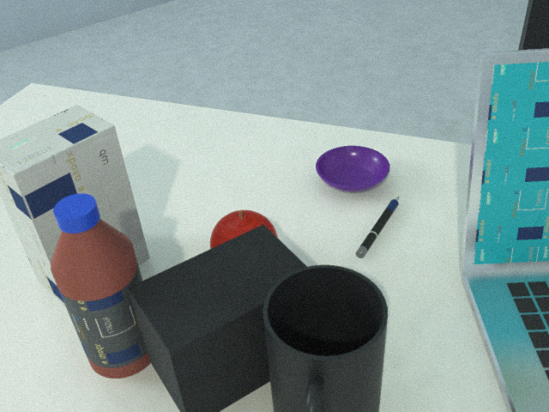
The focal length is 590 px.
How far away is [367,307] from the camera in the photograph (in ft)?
1.405

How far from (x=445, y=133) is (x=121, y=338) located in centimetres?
218.8

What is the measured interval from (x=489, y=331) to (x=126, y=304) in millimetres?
302

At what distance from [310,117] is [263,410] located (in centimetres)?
223.2

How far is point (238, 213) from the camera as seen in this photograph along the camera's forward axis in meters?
0.566

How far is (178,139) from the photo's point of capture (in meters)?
0.794

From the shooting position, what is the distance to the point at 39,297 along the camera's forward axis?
57.8 cm

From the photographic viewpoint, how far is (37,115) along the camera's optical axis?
2.857 ft

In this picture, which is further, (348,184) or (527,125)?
(348,184)

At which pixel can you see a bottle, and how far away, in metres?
(99,287), 0.431 metres

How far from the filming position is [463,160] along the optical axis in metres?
0.717

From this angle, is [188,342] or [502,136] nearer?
[188,342]

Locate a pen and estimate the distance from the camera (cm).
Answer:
(377,228), 61.4 cm

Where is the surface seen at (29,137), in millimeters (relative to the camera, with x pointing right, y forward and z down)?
(-210, 503, -59)

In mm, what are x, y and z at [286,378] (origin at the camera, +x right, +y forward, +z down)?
(8, 394, 116)

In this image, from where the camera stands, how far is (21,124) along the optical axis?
33.52 inches

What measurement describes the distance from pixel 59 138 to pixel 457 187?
1.421ft

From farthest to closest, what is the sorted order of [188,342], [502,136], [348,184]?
[348,184]
[502,136]
[188,342]

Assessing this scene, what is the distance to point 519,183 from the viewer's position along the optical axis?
51.3 cm

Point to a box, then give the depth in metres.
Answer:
(61, 172), 0.491 metres
